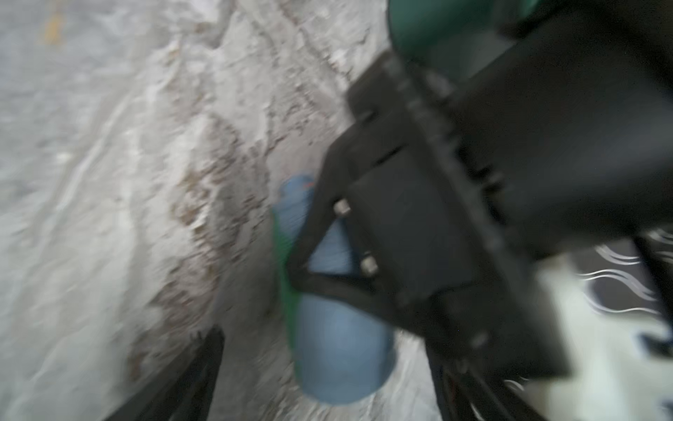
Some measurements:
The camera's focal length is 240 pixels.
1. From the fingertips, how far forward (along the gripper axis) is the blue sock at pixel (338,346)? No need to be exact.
1 cm
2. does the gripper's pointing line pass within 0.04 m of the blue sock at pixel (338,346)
yes
